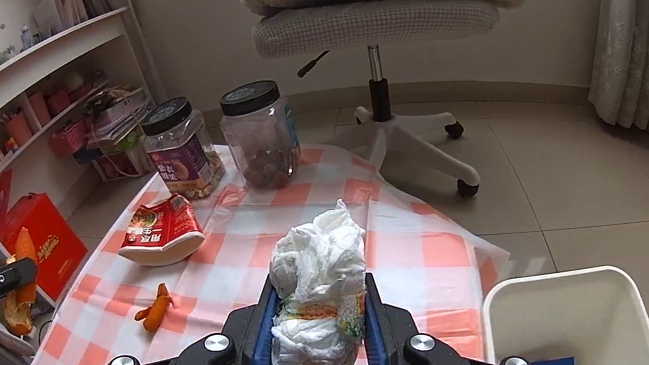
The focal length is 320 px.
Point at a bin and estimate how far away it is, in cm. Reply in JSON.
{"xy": [572, 281], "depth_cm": 28.1}
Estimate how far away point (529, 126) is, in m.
0.981
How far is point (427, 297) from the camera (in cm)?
31.7
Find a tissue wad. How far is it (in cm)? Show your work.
Pixel: (319, 276)
Opposite edges: (278, 297), (364, 298)
Size in the image = sqrt((364 - 278)^2 + (298 - 297)^2) = 86 px
Actual size ≈ 2.9 cm
Depth = focal length * actual size / size in the image = 320 * 2.9 / 86 = 10.8 cm
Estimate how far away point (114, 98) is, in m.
1.095
